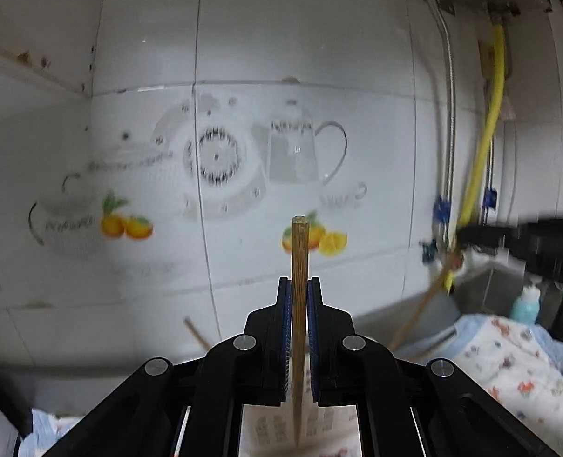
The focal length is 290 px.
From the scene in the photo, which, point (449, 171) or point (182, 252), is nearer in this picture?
point (182, 252)

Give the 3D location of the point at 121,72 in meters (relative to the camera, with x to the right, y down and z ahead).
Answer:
(-0.182, -0.169, 0.248)

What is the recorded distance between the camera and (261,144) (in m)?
0.329

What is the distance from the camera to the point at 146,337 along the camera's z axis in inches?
13.52

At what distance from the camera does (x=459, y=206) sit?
48.0cm

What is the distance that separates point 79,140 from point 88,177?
0.044m

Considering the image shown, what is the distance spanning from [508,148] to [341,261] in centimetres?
49.5

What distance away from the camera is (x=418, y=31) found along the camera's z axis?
1.160 feet

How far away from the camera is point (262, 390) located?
7.0cm

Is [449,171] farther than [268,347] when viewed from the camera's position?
Yes

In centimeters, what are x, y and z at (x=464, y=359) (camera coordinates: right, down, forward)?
(35.3, 26.6, 43.5)

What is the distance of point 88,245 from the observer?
0.288 meters

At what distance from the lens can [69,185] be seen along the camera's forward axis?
0.261m

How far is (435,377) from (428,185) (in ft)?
1.470

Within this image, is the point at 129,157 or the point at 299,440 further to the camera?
the point at 299,440

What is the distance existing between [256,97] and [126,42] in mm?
174

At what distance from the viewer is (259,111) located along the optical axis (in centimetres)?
31.7
